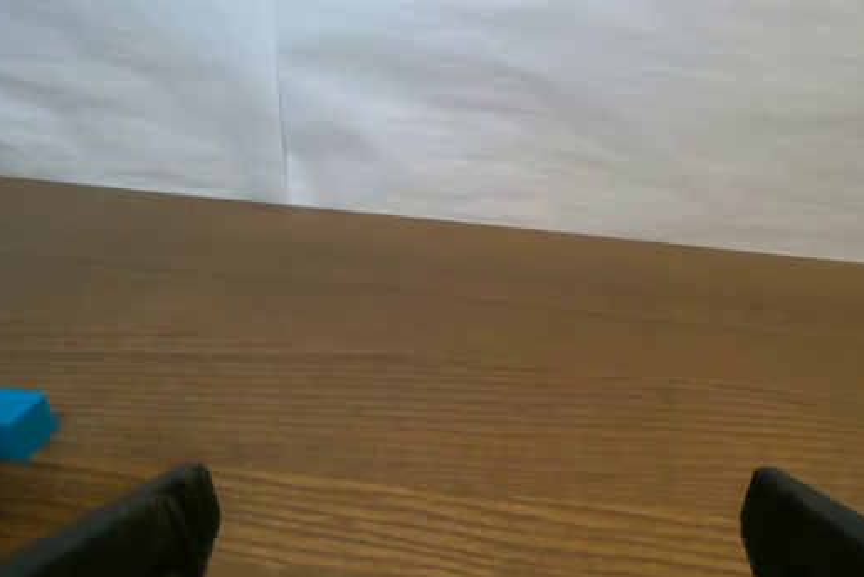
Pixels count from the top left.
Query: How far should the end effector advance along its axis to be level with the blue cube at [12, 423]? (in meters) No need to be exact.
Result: It's 0.15 m.
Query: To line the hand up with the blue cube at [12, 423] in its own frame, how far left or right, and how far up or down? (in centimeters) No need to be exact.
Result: Go 25 cm left and 12 cm down.
